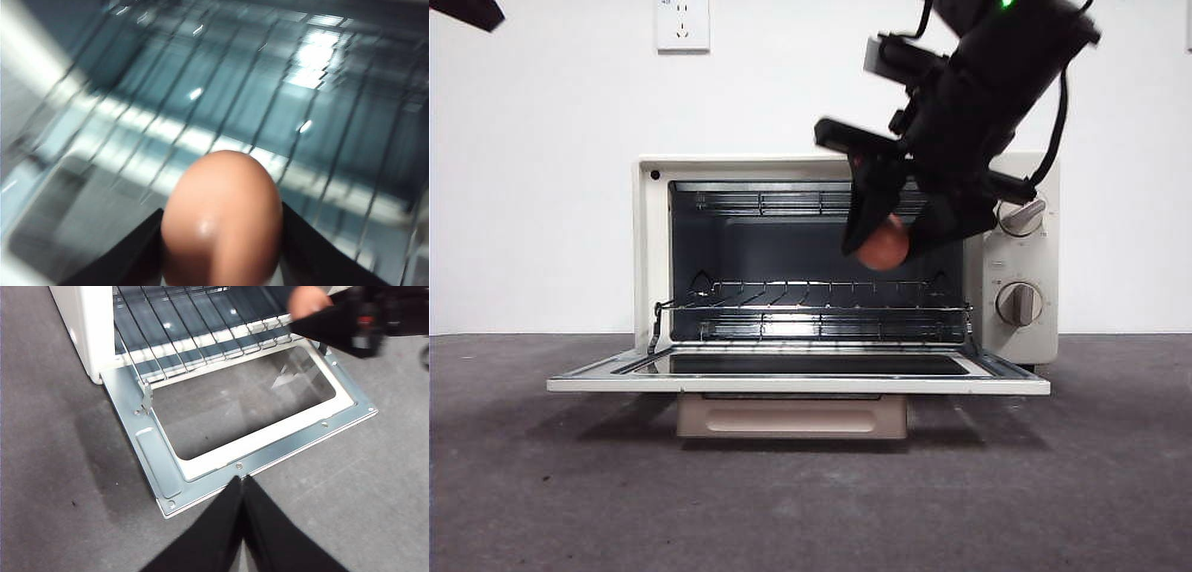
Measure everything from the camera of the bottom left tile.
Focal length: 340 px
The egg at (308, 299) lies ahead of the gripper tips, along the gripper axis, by 9.9 in.
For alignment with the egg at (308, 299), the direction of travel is right.
